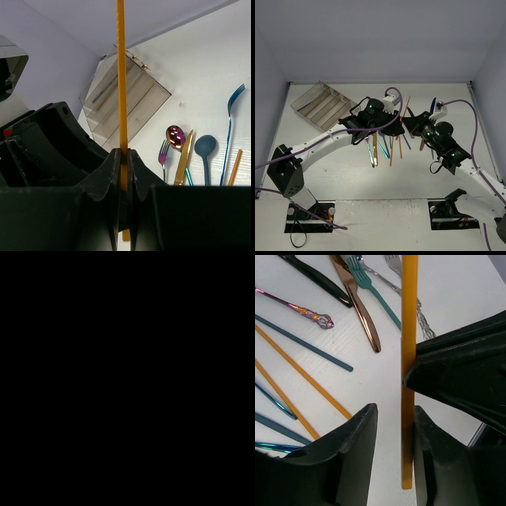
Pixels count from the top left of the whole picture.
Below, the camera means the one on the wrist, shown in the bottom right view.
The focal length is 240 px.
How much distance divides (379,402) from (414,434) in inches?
9.70

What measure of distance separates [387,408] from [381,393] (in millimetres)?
25

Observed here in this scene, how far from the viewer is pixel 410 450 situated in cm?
12.2

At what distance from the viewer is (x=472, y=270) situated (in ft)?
1.522

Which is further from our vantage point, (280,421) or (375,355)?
(375,355)

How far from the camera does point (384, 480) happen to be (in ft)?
1.148

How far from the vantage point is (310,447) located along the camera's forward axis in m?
0.083

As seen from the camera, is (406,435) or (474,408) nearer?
(474,408)

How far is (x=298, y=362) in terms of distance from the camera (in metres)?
0.319

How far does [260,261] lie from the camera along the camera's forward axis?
0.312 meters

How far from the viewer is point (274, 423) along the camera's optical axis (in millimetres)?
300

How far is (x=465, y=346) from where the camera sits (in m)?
0.086

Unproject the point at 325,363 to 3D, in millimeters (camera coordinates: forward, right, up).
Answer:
(333, -73, 23)

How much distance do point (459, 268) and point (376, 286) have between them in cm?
18.7

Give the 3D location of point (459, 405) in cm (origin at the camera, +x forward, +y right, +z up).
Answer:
(9.1, 3.1, -1.0)

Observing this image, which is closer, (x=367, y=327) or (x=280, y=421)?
(x=280, y=421)

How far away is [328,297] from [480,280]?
315 millimetres
